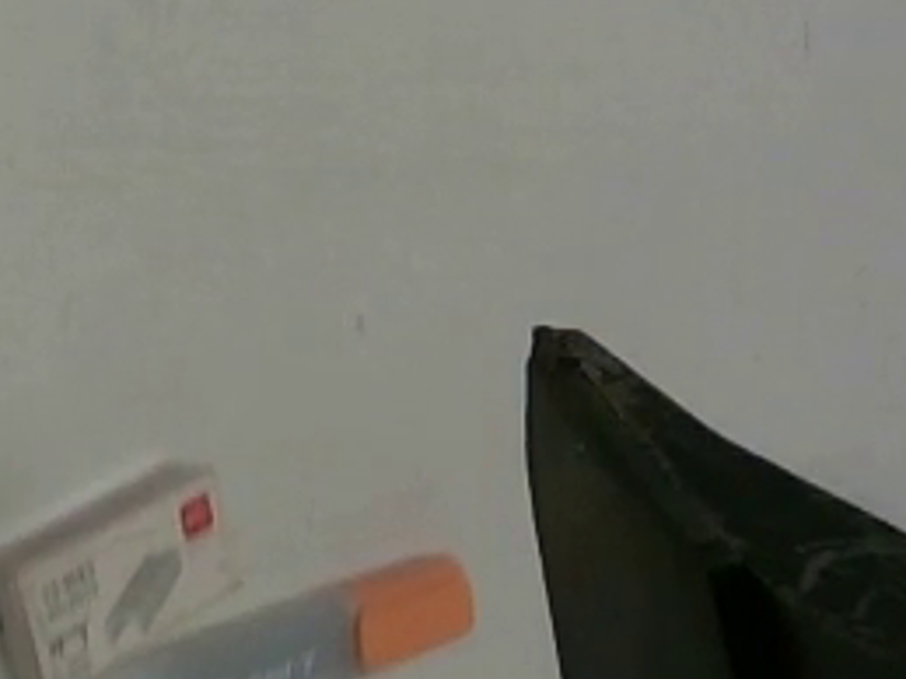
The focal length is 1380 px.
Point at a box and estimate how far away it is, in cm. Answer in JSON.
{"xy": [131, 565], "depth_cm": 29.7}
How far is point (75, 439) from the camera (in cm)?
30.9
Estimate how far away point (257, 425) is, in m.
0.343
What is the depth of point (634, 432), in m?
0.110
